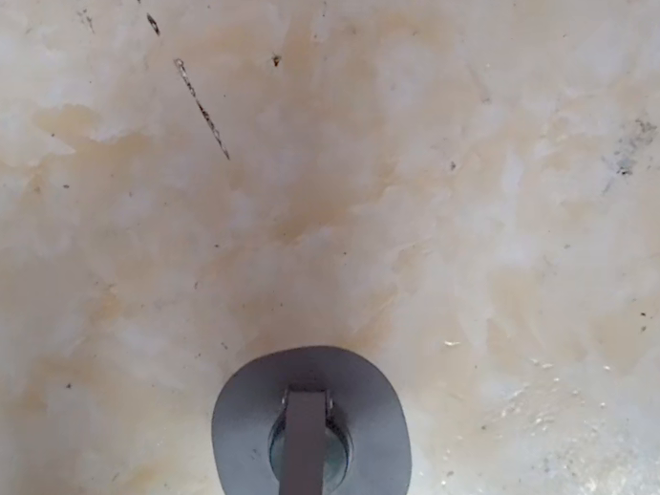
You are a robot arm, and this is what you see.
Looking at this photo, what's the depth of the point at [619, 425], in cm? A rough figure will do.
27 cm

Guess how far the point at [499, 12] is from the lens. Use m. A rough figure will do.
0.25 m

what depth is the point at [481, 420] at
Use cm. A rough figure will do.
27 cm

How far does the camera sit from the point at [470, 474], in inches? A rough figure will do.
11 in

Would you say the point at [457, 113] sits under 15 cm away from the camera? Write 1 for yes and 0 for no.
0

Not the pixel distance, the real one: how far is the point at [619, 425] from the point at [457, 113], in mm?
133 mm

